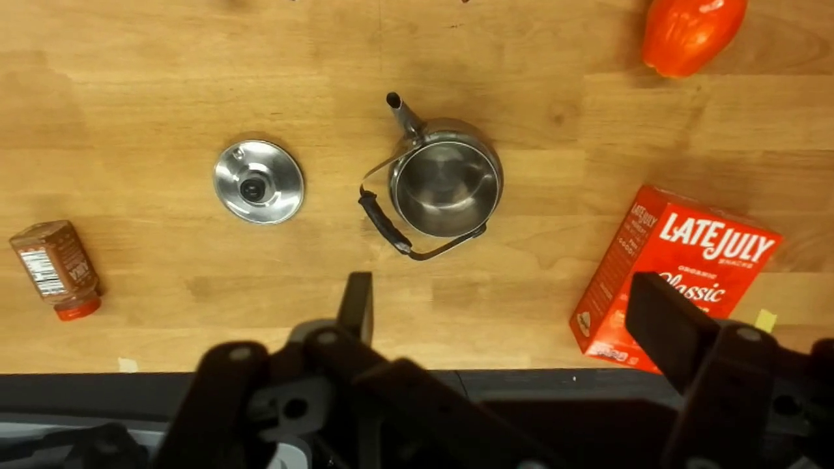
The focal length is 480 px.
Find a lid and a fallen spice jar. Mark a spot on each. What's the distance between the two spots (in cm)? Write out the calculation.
Lid: pixel (277, 172), depth ≈ 50.2 cm
Fallen spice jar: pixel (56, 267), depth ≈ 51.2 cm
Gap across the image ≈ 26.0 cm
Depth gap = 51.2 - 50.2 = 1.0 cm
Total distance = sqrt(gap across the image^2 + depth gap^2) = sqrt(26.0^2 + 1.0^2) = 26.0 cm
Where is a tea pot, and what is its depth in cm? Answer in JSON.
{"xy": [449, 189], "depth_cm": 52.4}
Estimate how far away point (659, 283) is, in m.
0.146
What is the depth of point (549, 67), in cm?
47.3
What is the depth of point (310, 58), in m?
0.465
